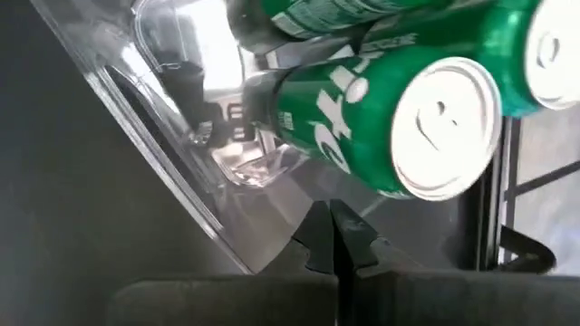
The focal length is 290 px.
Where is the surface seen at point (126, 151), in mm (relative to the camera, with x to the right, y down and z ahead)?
(-106, -8, 187)

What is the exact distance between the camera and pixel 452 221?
315 millimetres

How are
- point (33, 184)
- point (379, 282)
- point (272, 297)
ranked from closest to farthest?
point (272, 297) < point (379, 282) < point (33, 184)

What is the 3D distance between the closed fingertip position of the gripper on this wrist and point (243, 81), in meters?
0.130

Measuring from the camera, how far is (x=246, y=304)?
1.39 inches

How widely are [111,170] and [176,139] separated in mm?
44

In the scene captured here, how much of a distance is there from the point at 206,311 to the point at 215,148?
0.595 ft

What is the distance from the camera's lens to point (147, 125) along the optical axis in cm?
18.9

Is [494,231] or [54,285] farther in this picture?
[494,231]

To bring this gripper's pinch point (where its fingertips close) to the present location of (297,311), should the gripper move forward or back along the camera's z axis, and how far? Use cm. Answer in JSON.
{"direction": "back", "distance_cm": 7.4}

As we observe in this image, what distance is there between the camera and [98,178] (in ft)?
0.603

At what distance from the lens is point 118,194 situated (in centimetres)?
19.0

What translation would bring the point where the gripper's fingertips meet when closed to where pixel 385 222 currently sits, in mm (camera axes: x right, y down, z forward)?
(77, 36, 173)

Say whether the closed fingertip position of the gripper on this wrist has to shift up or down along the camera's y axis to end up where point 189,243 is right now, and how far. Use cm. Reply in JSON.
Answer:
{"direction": "down", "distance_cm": 3.9}

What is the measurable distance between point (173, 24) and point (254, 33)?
0.051m

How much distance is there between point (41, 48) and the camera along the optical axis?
15.9 centimetres

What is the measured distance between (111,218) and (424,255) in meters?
0.289

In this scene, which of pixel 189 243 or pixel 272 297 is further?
pixel 189 243

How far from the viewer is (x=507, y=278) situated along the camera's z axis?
36mm

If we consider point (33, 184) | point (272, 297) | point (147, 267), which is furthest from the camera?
point (147, 267)

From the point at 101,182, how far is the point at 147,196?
0.028 m

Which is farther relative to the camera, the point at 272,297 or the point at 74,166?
the point at 74,166

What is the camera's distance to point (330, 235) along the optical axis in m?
0.079

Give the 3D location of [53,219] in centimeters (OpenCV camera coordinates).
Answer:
(-14.6, 3.4, 18.0)

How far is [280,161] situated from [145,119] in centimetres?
9.8

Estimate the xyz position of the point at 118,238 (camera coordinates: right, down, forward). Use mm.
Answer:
(-116, 49, 196)

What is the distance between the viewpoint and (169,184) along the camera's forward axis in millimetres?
202
